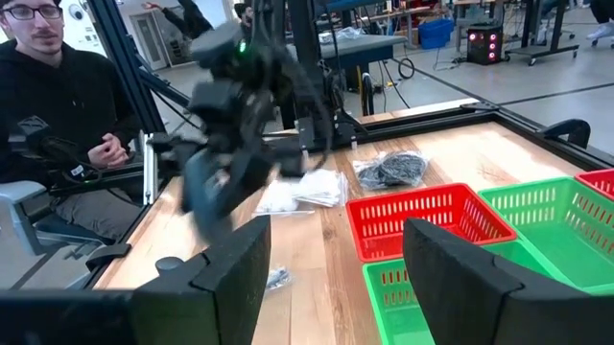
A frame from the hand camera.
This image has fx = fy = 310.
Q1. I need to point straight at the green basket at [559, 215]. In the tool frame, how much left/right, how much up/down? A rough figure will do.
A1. right by 12 in / down by 5 in

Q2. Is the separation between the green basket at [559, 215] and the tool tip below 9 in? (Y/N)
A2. N

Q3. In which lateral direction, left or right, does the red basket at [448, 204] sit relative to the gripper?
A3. right

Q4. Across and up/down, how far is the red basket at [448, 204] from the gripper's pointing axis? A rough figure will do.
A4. right by 7 in / down by 5 in

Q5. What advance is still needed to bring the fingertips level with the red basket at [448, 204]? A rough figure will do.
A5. about 11 in

